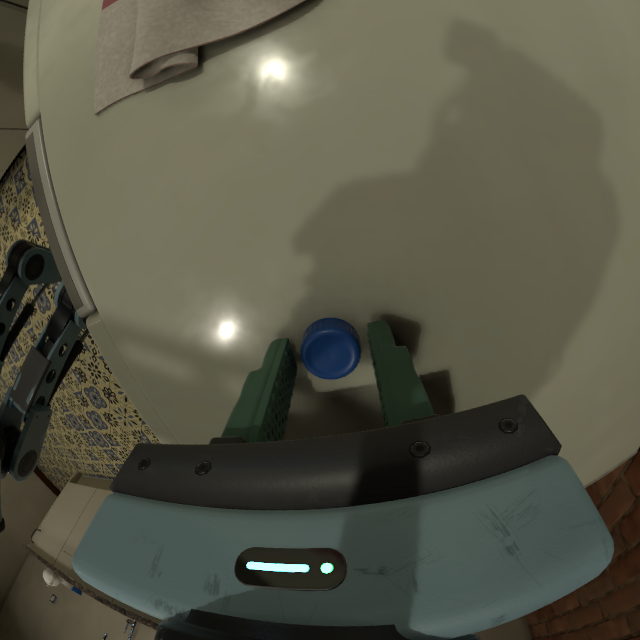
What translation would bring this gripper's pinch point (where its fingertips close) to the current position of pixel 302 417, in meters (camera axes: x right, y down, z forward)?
(-0.017, 0.049, 0.026)

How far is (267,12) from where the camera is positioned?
0.08m

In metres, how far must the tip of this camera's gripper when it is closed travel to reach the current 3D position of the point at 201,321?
0.07

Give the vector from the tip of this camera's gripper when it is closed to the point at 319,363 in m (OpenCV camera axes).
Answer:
(-0.006, 0.008, -0.007)

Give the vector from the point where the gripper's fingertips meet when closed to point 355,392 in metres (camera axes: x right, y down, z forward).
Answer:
(0.015, 0.029, 0.016)

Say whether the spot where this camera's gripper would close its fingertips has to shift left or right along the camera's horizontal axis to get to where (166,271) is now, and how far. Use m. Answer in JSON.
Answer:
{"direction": "left", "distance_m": 0.090}

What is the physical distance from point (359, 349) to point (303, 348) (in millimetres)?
28

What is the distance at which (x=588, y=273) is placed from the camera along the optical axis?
0.13 m

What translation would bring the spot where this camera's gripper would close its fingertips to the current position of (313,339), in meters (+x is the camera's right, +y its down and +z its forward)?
(-0.009, -0.004, -0.012)

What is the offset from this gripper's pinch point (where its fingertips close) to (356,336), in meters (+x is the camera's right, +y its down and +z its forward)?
(0.013, -0.006, -0.007)

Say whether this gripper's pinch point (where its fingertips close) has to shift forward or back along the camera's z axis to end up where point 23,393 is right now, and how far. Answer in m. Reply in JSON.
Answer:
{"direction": "forward", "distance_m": 0.191}

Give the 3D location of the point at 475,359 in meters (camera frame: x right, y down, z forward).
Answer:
(0.094, 0.024, 0.156)

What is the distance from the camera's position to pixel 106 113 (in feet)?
0.34

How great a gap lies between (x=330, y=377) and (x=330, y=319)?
3.0 cm

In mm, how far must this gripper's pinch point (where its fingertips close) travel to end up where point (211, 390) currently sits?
84

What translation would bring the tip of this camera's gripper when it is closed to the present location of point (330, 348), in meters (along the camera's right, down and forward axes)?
(-0.001, 0.000, -0.010)

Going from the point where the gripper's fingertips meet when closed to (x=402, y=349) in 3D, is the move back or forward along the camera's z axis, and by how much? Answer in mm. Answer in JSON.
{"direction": "back", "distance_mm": 39}

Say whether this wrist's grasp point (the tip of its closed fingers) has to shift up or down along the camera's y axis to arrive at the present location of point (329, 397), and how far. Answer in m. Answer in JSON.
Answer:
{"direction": "down", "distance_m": 0.033}

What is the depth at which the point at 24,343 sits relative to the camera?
1.09 metres

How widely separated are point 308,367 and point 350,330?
0.03m
